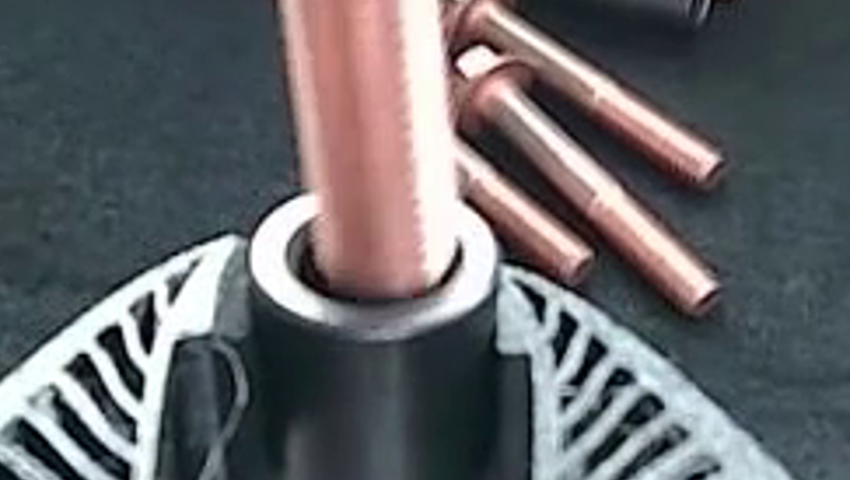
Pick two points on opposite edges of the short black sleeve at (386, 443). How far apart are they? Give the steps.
Actual size ≈ 1.9 cm
Opposite edges: (257, 443), (498, 443)
Size in pixels = 498 − 257 = 241 px
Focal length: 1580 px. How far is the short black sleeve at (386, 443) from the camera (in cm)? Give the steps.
Distance = focal length × actual size / size in pixels = 1580 × 1.9 / 241 = 12.5 cm
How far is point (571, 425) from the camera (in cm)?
11.3
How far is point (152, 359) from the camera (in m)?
0.12
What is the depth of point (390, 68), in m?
0.11
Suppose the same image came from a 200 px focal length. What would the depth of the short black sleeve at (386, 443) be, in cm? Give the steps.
Distance = focal length × actual size / size in pixels = 200 × 1.9 / 241 = 1.6 cm
